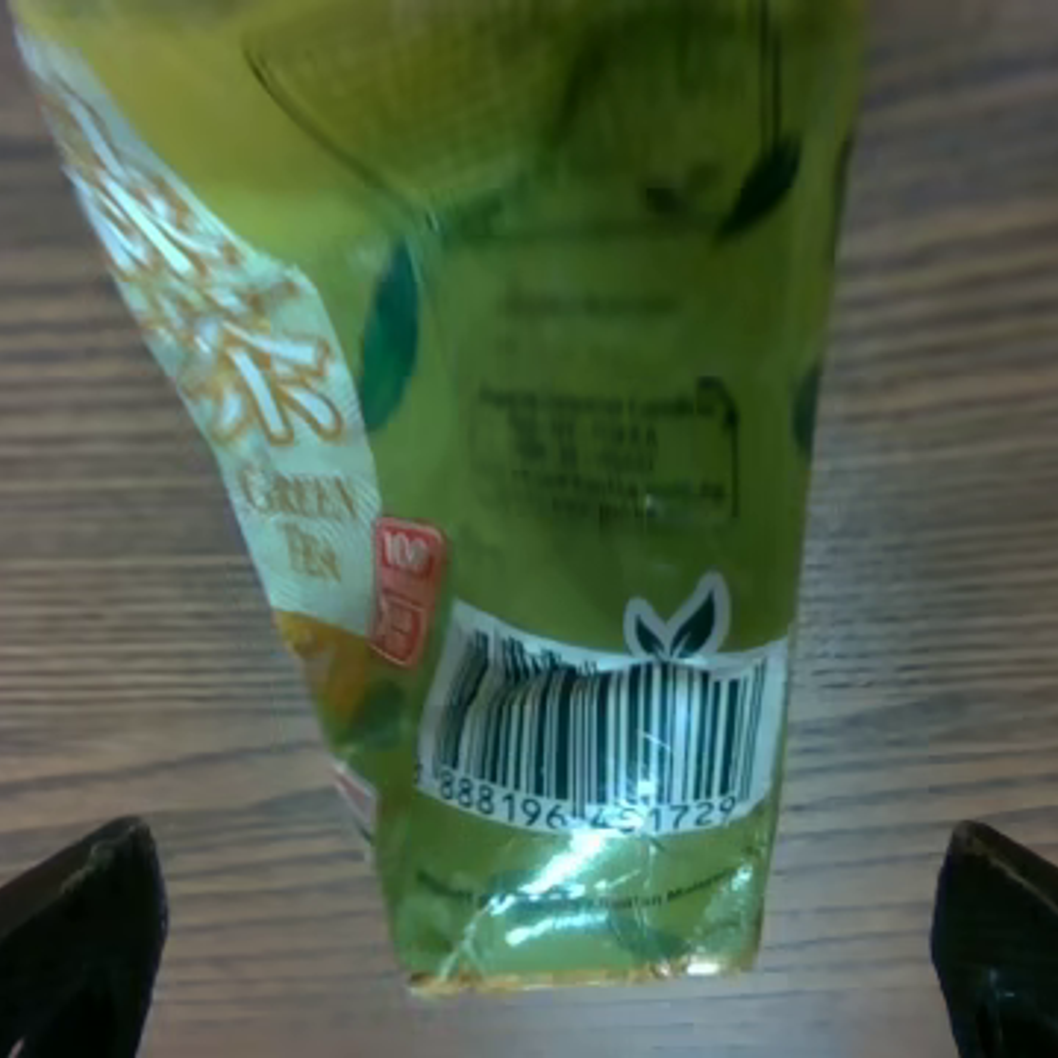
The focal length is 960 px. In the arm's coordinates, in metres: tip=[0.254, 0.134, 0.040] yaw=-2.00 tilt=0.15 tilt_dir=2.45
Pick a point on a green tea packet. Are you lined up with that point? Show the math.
Green tea packet: at (465, 210)
Where the gripper would land: (541, 873)
Offset right in the image ~ -0.007 m
Offset up in the image ~ 0.061 m
Image right, in the arm's axes = (cos(yaw), sin(yaw)) = (cos(-2.00), sin(-2.00)) = (-0.416, -0.909)
Image up, in the arm's axes = (-sin(yaw), cos(yaw)) = (0.909, -0.416)
Move = offset right * image right + offset up * image up = -0.007 * (-0.416, -0.909) + 0.061 * (0.909, -0.416) = (0.058, -0.019) m
New position = tip + move = (0.254, 0.134) + (0.058, -0.019) = (0.312, 0.115) m
Distance to move = sqrt(0.058**2 + (-0.019)**2) = 0.061 m
Lined up (within 0.02 m)? 0.061 >= 0.02, so no
